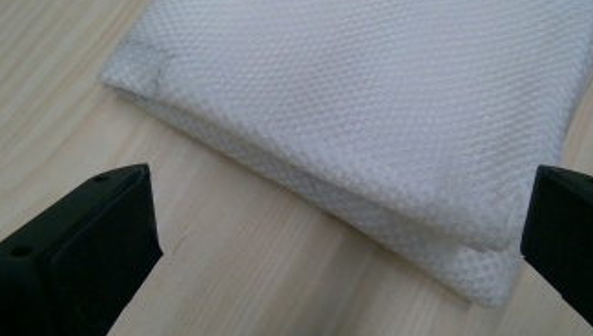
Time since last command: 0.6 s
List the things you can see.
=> folded cloth, wooden surface, two black gripper fingers
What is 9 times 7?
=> It's 63
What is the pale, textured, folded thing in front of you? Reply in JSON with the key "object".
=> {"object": "folded cloth"}
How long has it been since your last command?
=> It has been 0.6 seconds since my last command.
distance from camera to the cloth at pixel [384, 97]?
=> 0.152 metres
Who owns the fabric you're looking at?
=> Can't tell from the photo
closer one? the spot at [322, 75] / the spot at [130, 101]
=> the spot at [322, 75]
